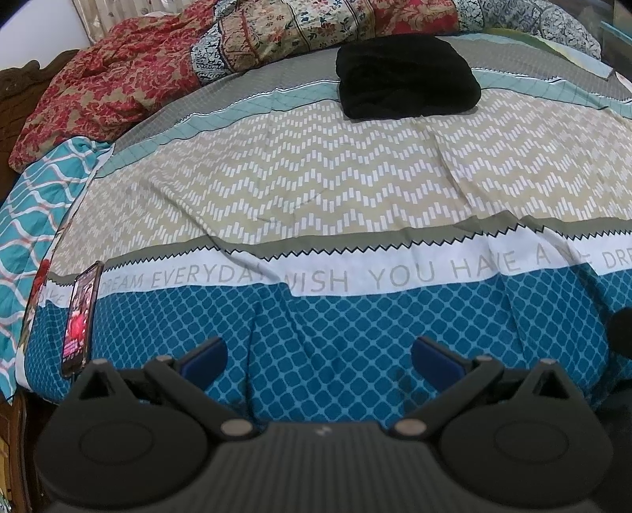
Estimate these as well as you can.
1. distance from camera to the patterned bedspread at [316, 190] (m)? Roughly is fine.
0.29 m
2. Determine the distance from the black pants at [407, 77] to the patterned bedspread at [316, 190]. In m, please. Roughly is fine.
0.20 m
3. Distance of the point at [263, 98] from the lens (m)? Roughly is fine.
0.44 m
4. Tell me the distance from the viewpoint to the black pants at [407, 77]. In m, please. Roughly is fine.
0.30 m
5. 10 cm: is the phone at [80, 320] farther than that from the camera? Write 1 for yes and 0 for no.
1
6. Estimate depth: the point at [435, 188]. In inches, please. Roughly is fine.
10 in
